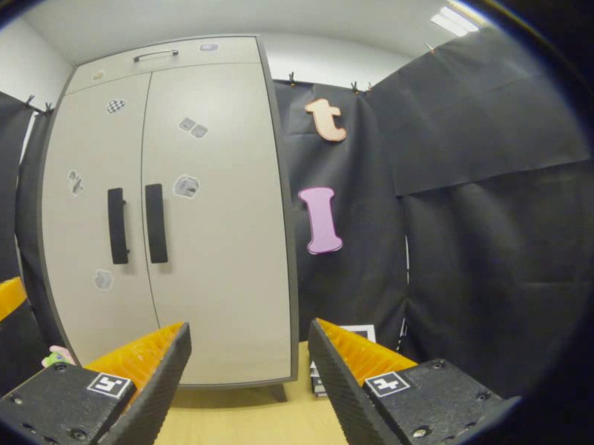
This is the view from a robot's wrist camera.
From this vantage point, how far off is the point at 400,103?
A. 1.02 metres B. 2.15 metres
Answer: A. 1.02 metres
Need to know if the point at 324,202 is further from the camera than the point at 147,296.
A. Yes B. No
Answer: A. Yes
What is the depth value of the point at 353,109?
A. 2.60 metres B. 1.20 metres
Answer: B. 1.20 metres
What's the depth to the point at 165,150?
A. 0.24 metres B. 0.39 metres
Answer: B. 0.39 metres
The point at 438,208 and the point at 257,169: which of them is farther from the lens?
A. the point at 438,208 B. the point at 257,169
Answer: A. the point at 438,208
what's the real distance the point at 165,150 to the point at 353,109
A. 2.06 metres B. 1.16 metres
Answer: B. 1.16 metres
